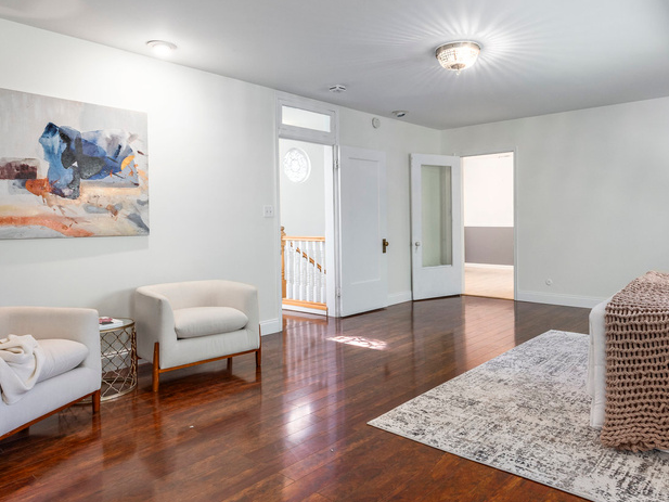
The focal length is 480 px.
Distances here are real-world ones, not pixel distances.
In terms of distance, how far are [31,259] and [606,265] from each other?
582 centimetres

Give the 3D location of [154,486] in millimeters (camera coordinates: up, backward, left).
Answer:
(-1037, -2270, 775)

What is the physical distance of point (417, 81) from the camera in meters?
4.66

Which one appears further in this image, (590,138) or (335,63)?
(590,138)

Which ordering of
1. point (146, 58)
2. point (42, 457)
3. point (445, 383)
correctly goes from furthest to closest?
1. point (146, 58)
2. point (445, 383)
3. point (42, 457)

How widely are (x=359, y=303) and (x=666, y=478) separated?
4.21 metres

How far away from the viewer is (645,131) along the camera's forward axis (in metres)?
5.20

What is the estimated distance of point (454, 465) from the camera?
224 cm

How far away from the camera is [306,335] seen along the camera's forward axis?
5.01 metres

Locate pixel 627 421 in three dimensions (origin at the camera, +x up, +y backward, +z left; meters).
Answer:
(-0.82, -2.19, -1.42)

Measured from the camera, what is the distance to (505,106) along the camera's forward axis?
5.63m

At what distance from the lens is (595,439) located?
235 centimetres

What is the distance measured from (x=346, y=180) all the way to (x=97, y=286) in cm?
293

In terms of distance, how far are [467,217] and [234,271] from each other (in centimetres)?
725

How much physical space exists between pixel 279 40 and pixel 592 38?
239 cm

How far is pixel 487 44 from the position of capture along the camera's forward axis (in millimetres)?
3616

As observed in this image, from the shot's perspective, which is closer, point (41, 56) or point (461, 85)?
point (41, 56)

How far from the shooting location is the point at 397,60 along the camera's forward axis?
402cm

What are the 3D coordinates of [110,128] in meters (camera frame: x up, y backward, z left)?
(0.95, -3.91, 1.70)

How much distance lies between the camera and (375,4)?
9.88 feet

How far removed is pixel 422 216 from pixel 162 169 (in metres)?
3.68

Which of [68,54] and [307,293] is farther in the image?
[307,293]

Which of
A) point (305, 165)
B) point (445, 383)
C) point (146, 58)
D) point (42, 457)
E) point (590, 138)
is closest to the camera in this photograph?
point (42, 457)
